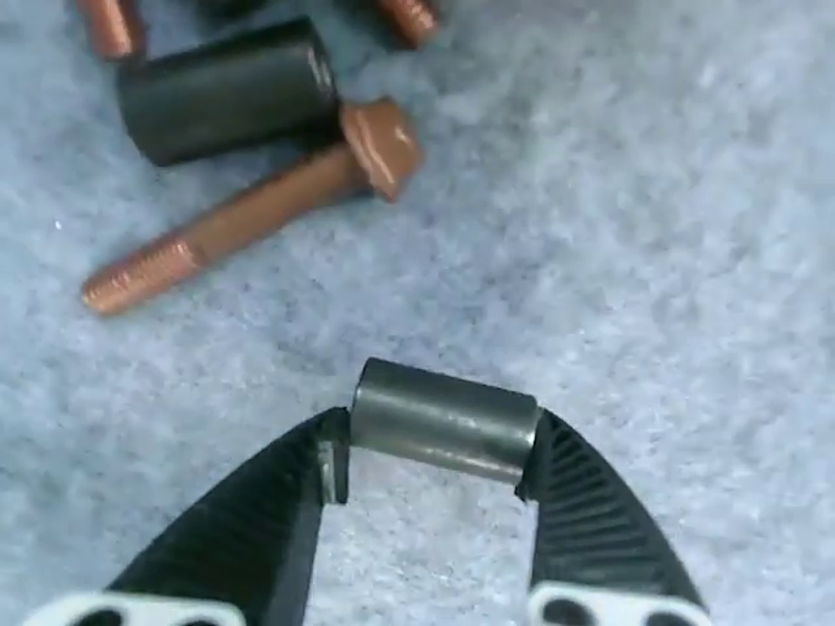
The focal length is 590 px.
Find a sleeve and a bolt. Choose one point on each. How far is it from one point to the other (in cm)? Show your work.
Sleeve: pixel (444, 420), depth: about 11.0 cm
Bolt: pixel (249, 215), depth: about 11.1 cm
Difference across the image: about 5.3 cm
Depth difference = 11.1 - 11.0 = 0.1 cm
Distance = sqrt(difference across the image^2 + depth difference^2) = sqrt(5.3^2 + 0.1^2) = 5.3 cm
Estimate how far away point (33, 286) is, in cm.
12.9
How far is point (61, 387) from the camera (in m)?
0.137
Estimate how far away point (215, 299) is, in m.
0.128
